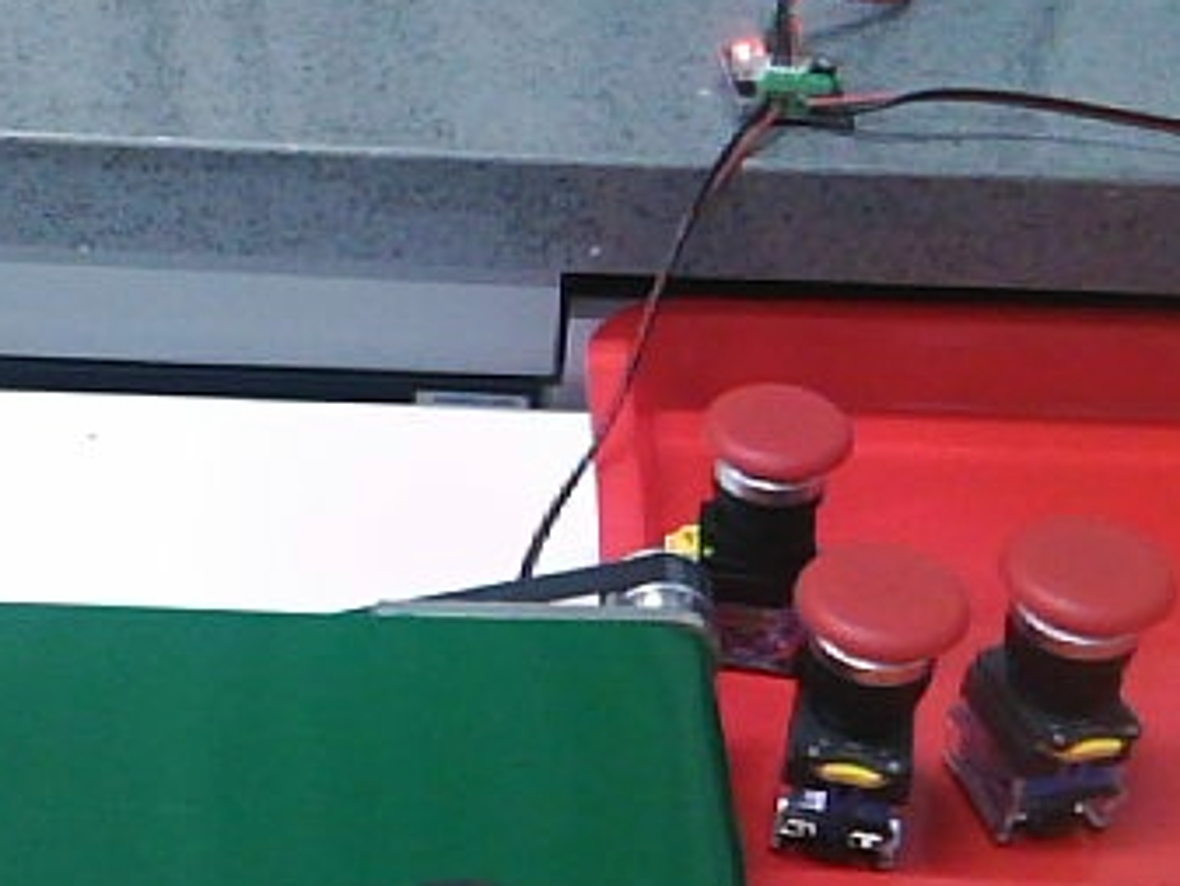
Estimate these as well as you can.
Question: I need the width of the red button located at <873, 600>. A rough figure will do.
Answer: 4 cm

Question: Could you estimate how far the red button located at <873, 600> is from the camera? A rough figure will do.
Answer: 38 cm

